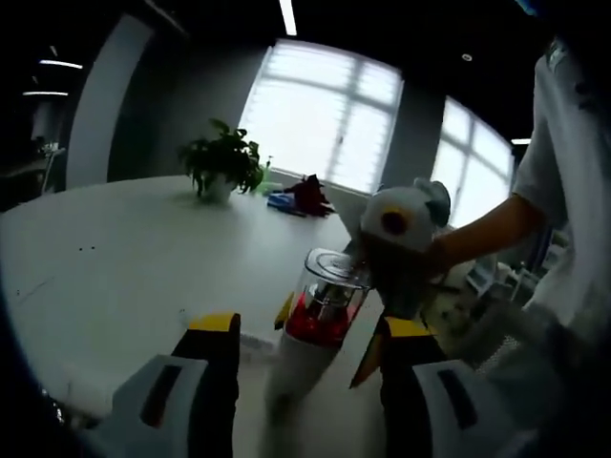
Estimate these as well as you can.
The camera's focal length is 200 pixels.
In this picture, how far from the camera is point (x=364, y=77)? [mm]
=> 1952
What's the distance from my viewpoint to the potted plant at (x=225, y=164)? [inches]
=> 28.5
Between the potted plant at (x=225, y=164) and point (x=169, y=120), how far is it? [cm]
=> 233.5
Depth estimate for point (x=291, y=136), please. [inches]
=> 86.2
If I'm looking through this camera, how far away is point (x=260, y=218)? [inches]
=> 29.6
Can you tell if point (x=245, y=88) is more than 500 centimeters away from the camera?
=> No
